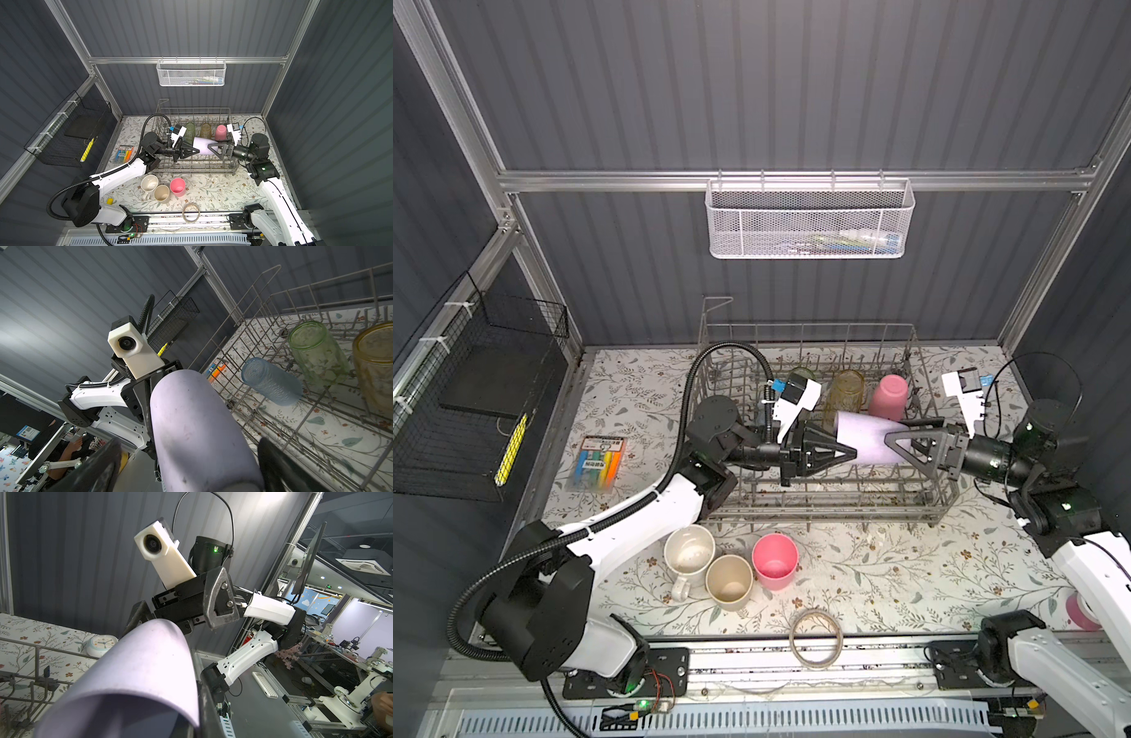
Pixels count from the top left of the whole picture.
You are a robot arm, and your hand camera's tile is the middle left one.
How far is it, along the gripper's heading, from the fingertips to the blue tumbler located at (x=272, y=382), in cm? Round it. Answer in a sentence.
In the gripper's forward direction, the gap from the tips to the blue tumbler located at (x=272, y=382) measures 19 centimeters.
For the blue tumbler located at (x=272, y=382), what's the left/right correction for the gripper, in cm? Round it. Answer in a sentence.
The lateral shift required before the jaws line up with the blue tumbler located at (x=272, y=382) is 19 centimeters to the right.
